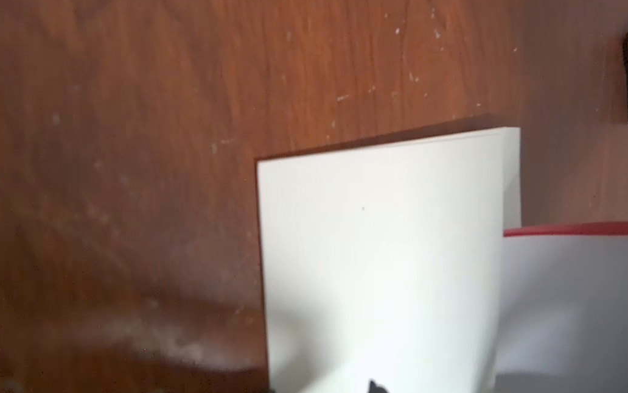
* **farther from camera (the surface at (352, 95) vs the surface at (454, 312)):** the surface at (454, 312)
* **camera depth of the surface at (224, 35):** 3.2 inches
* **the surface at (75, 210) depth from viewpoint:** 2.7 inches
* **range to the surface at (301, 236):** 4.0 inches
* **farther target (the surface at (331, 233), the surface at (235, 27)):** the surface at (331, 233)
